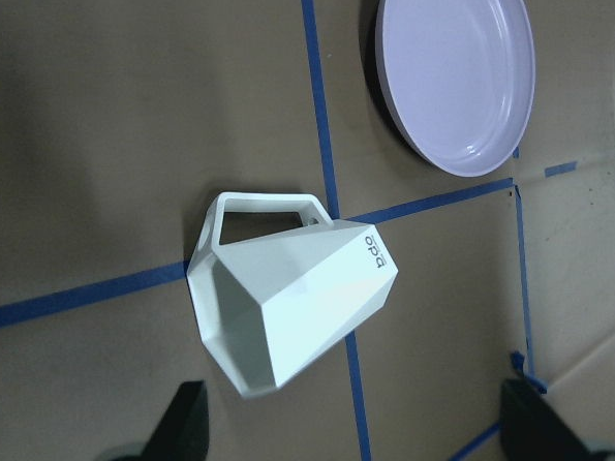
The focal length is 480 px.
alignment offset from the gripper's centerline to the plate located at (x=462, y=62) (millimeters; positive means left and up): [-110, 160]
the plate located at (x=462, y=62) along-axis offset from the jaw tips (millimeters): 279
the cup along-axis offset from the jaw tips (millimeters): 81
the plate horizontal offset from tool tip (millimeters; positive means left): -110
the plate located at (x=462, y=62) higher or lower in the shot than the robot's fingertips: higher
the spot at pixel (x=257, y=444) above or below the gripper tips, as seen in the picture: below
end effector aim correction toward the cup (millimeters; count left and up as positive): [25, 5]
